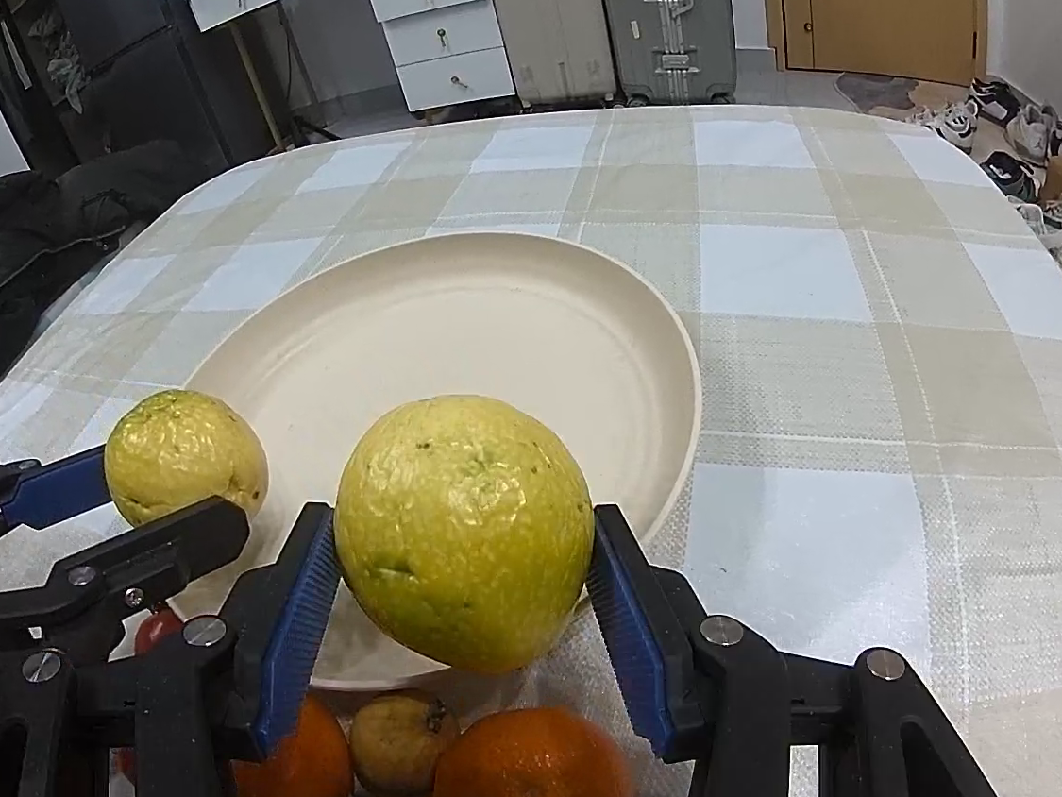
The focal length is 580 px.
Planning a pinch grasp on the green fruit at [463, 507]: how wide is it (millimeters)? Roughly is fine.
50mm.
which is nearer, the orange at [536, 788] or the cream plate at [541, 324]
The orange.
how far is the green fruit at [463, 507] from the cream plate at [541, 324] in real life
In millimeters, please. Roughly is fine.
201mm.
